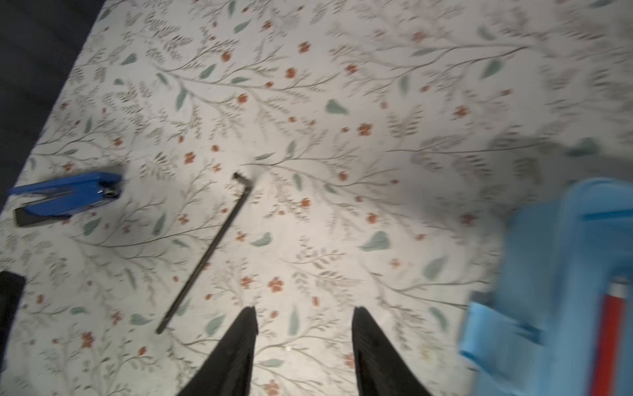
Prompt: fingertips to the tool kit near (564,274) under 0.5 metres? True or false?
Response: True.

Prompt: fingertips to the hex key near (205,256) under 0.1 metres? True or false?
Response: False.

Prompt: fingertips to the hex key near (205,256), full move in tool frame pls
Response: 0.118 metres to the left; 0.098 metres down; 0.148 metres forward.

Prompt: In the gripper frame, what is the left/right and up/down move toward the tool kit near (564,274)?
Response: 0.177 metres to the right; 0.026 metres down.

